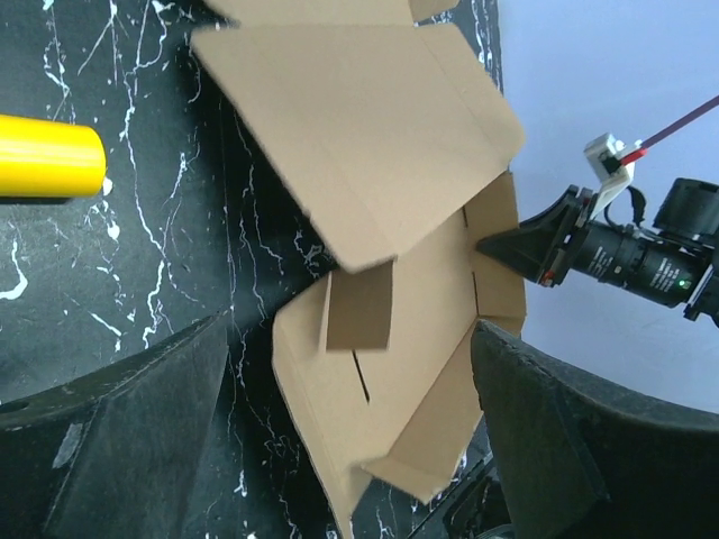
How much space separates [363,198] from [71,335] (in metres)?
0.17

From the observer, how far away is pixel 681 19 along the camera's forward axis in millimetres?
644

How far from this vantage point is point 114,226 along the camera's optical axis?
0.691ft

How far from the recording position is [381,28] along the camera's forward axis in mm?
370

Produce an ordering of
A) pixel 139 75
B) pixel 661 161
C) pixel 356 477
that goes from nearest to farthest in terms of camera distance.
pixel 139 75, pixel 356 477, pixel 661 161

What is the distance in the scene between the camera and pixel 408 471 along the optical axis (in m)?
0.37

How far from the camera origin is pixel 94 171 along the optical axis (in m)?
0.18

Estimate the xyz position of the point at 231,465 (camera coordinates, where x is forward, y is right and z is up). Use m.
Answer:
(0.257, -0.070, -0.114)

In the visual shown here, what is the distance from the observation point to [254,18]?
0.28 meters

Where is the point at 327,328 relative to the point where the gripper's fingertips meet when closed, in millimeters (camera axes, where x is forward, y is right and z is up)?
(170, -15, -22)

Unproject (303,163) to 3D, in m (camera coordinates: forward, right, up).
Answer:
(0.252, -0.027, 0.062)

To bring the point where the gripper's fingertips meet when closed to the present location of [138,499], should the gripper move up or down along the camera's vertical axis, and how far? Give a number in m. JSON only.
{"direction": "down", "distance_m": 0.028}

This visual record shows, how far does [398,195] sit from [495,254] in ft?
0.79

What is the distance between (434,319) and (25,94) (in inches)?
15.14

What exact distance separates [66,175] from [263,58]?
142 millimetres

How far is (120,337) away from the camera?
8.28 inches

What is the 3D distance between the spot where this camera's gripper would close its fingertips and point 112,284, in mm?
127

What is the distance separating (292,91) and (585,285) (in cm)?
63.8

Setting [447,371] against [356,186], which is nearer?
[356,186]

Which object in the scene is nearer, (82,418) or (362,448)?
(82,418)

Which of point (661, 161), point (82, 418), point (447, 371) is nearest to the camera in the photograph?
point (82, 418)

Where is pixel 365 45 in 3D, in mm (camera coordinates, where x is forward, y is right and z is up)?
(343, 11, 178)

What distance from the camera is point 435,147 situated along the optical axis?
13.76 inches

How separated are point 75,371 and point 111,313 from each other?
0.03 metres

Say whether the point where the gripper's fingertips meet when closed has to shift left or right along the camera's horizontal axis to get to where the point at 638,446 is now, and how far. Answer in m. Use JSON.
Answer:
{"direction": "right", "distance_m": 0.042}

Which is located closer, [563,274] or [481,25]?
[563,274]

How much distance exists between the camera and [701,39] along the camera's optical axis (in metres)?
0.63
